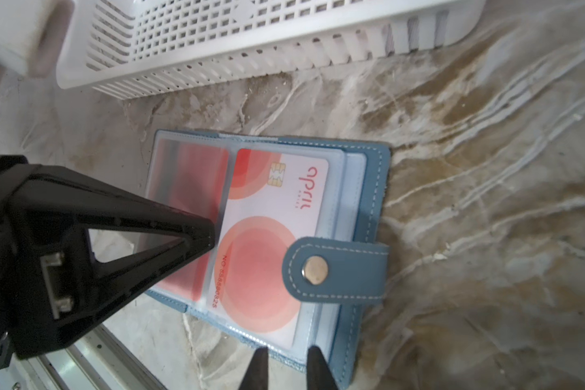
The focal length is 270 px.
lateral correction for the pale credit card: left
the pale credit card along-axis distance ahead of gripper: 1.9 inches
